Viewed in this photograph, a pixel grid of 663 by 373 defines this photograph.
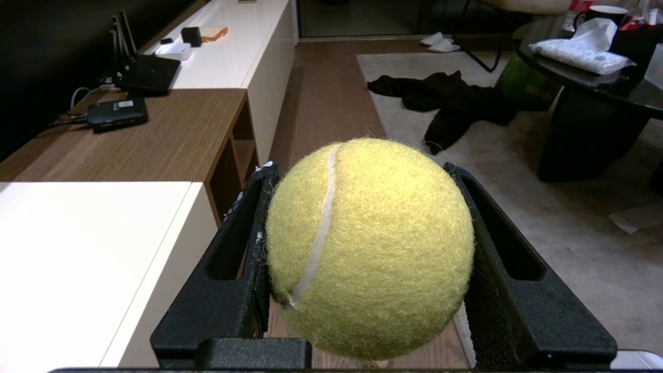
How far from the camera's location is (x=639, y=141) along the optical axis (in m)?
1.315

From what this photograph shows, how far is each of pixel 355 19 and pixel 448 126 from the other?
1636 millimetres

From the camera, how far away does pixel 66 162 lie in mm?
589

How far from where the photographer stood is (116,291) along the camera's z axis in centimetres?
39.9

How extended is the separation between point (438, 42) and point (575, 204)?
1.630 m

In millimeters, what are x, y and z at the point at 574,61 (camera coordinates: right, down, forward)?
(635, -334, 861)

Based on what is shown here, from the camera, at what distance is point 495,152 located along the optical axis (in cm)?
130.2

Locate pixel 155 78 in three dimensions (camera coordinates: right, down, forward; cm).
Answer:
(-40.5, -26.8, 80.2)

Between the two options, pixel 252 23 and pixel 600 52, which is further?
pixel 252 23

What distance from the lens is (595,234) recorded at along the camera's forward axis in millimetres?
976

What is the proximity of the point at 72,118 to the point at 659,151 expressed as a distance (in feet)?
6.085

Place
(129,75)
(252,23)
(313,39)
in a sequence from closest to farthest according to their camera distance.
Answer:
(129,75) → (252,23) → (313,39)

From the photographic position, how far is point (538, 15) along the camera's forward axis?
6.001ft

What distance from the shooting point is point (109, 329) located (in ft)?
1.206

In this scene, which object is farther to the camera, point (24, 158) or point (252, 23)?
point (252, 23)

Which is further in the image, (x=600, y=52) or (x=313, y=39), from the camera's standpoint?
(x=313, y=39)

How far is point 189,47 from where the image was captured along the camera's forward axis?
975 millimetres

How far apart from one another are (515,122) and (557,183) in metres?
0.420

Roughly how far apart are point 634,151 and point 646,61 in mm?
598

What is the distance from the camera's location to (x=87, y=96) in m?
0.793

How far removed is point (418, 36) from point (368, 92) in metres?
1.000

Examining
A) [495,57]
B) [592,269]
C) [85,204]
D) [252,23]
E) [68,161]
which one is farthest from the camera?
[495,57]

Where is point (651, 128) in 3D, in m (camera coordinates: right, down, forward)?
(1.332, -0.263, 1.379)
